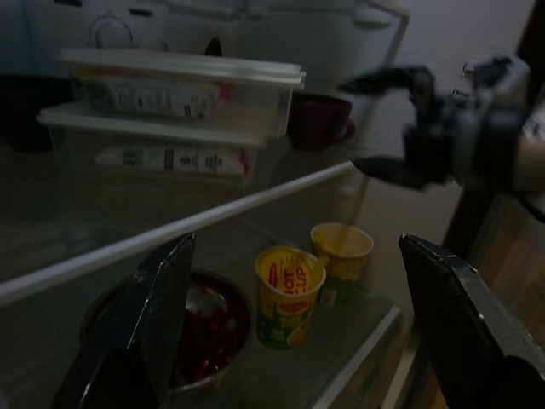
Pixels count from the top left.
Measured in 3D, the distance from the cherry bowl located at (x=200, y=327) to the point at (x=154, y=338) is 348 mm.
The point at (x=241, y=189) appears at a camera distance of 316 mm.
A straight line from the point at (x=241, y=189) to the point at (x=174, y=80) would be 108 mm long.
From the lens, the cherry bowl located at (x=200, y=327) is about 395 mm away.
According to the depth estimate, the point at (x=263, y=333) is 423 mm from the camera.
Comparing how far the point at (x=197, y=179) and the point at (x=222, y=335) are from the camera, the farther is the point at (x=222, y=335).
